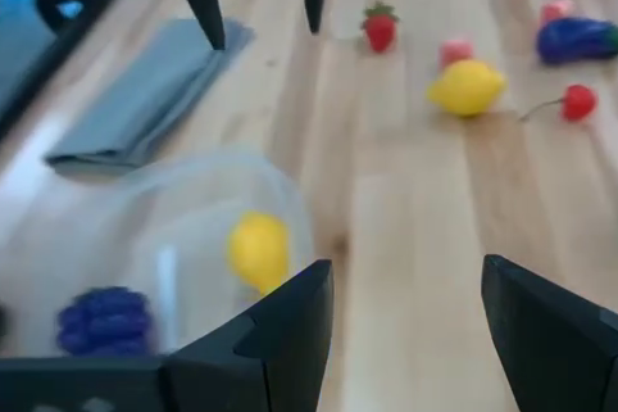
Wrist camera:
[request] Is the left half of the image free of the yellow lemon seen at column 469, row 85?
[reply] yes
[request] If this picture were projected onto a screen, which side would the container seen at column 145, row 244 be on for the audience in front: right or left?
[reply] left
